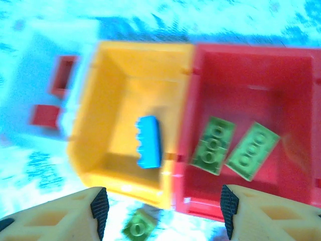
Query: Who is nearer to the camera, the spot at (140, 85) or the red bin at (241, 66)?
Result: the red bin at (241, 66)
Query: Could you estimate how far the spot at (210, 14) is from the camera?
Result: approximately 30.6 cm
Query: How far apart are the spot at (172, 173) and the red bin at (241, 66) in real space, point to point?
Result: approximately 14.0 cm
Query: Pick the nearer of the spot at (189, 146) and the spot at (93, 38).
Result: the spot at (189, 146)
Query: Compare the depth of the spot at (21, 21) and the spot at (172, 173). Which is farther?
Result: the spot at (21, 21)
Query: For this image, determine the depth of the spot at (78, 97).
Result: approximately 22.7 cm
